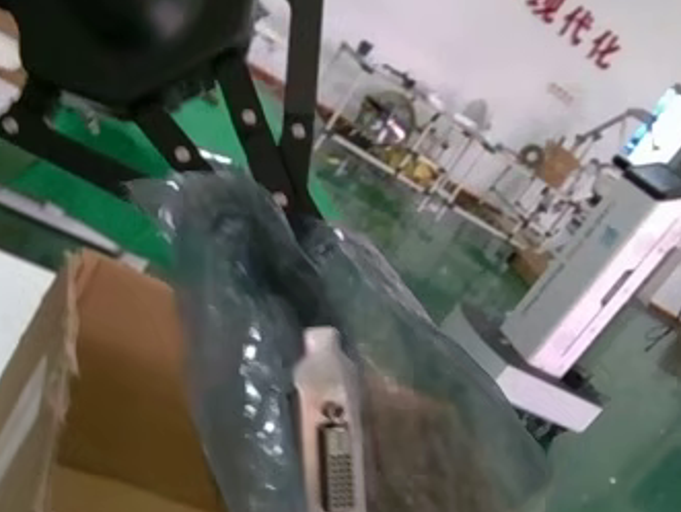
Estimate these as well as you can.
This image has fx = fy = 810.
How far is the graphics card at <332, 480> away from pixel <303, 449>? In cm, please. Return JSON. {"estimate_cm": 1.0}
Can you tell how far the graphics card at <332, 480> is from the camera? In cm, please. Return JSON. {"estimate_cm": 18.1}
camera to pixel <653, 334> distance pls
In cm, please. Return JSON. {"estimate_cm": 656.1}
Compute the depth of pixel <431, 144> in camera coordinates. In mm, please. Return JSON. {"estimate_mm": 5958}
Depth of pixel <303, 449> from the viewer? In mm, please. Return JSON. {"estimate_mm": 184}
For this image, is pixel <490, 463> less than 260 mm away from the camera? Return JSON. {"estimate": true}
